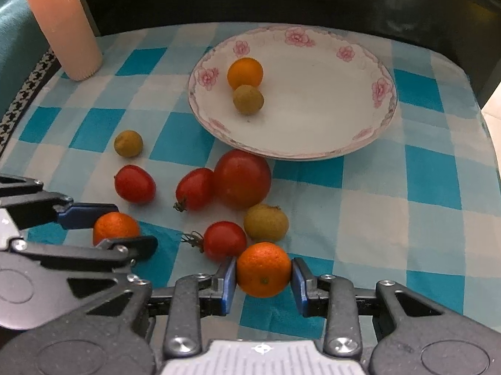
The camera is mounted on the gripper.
Suppose the camera were aimed squarely at the green-yellow fruit at (265,222). Which way, right or left, should it pan to center the ribbed pink cup?
a: right
b: left
b
If x-coordinates increased from the right edge toward the left edge, would the ribbed pink cup have a lower x-coordinate than the green-yellow fruit at (265,222)?
a: yes
b: no
b
If you scatter-plot the objects' pixel coordinates on matplotlib's default y-up axes without inverting them, which of the orange fruit at (263,269) or the ribbed pink cup is plotted lower?
a: the orange fruit
b: the ribbed pink cup
b
Taking x to grow rightward, would the offset dx = x_centre - x_object for the white floral plate at (329,92) be negative or positive?
a: positive
b: negative
b
